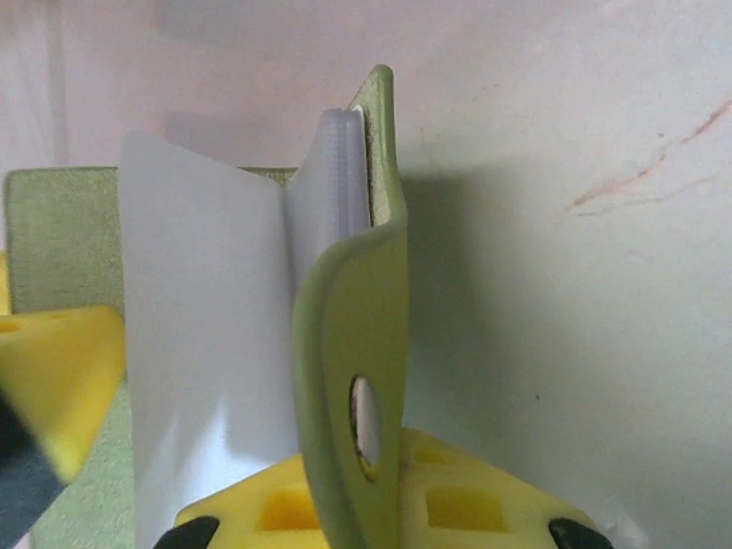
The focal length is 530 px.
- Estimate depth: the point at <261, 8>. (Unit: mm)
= 189
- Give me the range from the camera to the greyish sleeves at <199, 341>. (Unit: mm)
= 115
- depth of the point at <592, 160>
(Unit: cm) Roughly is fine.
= 9
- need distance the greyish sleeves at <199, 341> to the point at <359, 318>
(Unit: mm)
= 62
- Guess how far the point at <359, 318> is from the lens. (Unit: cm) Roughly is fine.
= 6
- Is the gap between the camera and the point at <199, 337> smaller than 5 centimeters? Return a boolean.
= False
